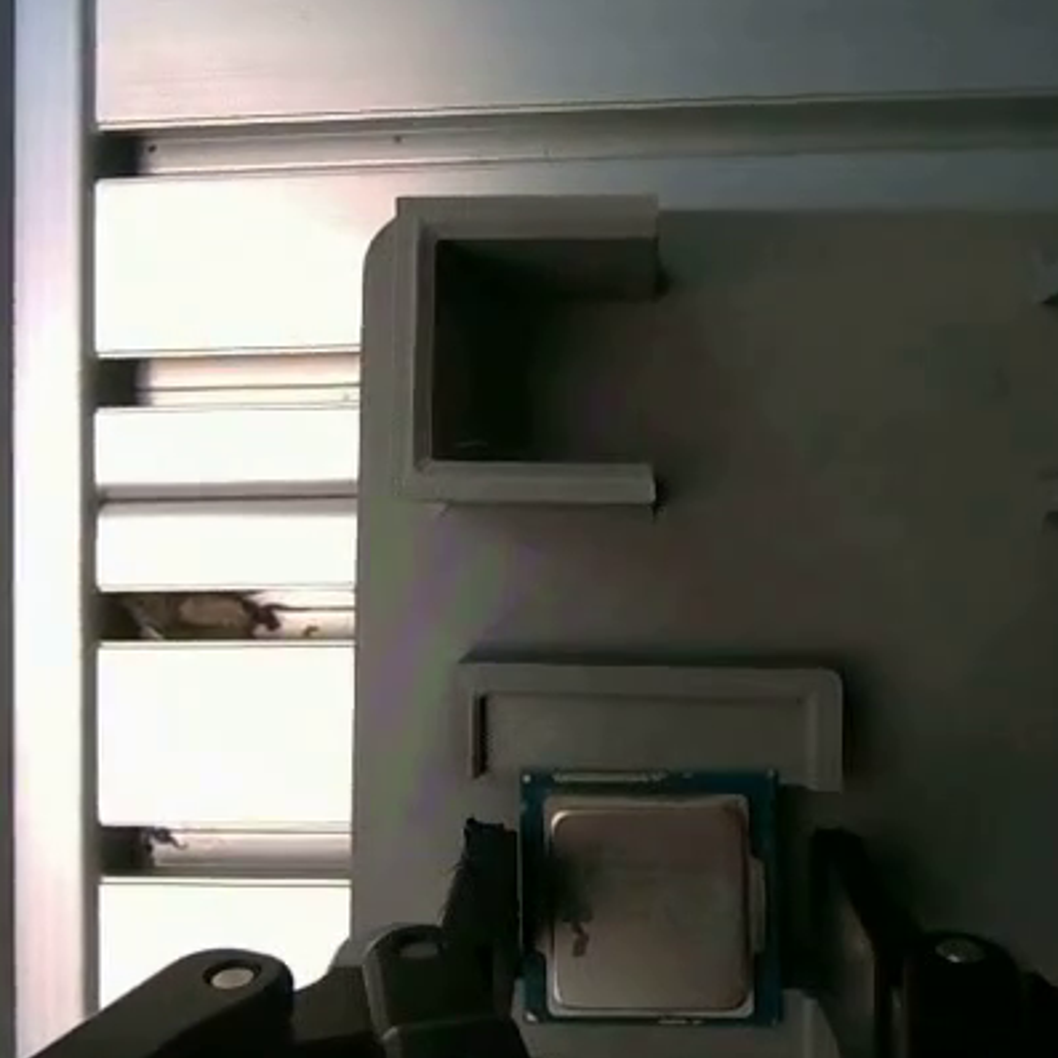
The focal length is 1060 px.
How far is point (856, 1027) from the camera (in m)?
0.116
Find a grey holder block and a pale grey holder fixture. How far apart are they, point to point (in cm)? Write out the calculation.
Grey holder block: at (539, 718), depth ≈ 15.9 cm
Pale grey holder fixture: at (481, 265), depth ≈ 14.8 cm
Gap across the image ≈ 6.6 cm
Depth gap = 15.9 - 14.8 = 1.1 cm
Distance = sqrt(gap across the image^2 + depth gap^2) = sqrt(6.6^2 + 1.1^2) = 6.7 cm
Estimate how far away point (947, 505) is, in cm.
16.4
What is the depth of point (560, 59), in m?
0.177
